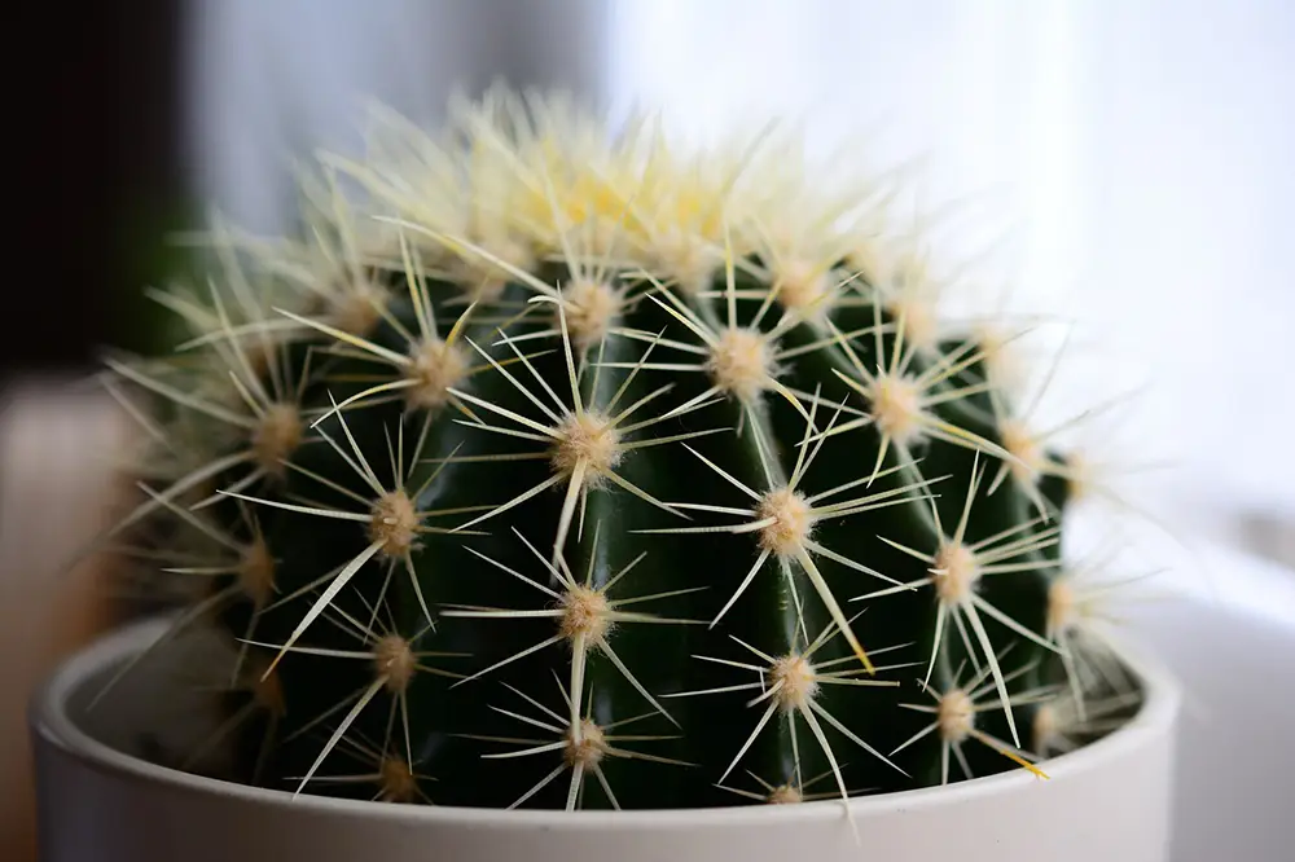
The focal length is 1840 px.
Input: Find the depth of the white ceramic pot. A rough figure will do. Say it as you would aloud.
Output: One hundred sixty-two millimetres.
Input: Estimate the camera's range to the spot at (x=627, y=319). A rough figure will do. Say it as you would aloud.
Output: One hundred eighty-six millimetres.
Input: the depth at the spot at (x=908, y=443)? A rough figure will do. Say it as you would aloud.
Output: One hundred eighty-six millimetres.
Input: Find out if the spot at (x=530, y=704) is farther than 80 millimetres from the camera
Yes or no?
Output: Yes.
Input: How far do you reckon the white ceramic pot at (x=350, y=831) is from the spot at (x=908, y=443)? A rough figure will do. Say it as you would aloud.
Output: Sixty-seven millimetres.
